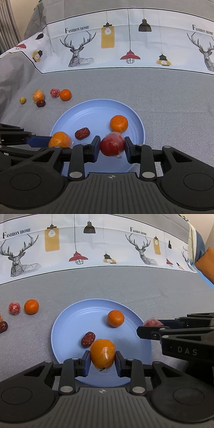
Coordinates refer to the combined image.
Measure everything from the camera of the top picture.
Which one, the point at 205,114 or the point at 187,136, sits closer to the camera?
the point at 187,136

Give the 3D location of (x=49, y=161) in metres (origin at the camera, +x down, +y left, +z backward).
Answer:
(0.034, 0.037, -0.067)

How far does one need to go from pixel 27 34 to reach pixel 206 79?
3.442 feet

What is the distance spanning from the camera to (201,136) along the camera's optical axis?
0.701 feet

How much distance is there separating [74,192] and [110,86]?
0.352 metres

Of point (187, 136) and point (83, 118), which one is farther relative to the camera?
point (83, 118)

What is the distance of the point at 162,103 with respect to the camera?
30.2 cm

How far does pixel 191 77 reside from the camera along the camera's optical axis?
0.360 m

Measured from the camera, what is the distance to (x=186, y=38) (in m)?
0.405

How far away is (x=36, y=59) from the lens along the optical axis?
19.58 inches

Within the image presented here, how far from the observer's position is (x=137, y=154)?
9.5 centimetres

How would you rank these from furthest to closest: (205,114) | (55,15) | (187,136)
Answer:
1. (55,15)
2. (205,114)
3. (187,136)

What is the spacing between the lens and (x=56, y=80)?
0.461 metres

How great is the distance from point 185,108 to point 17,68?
2.035ft

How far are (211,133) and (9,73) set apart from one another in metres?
0.683

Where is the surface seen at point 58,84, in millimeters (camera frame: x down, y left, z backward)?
(-85, 185, -438)

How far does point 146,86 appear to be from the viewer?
0.355m
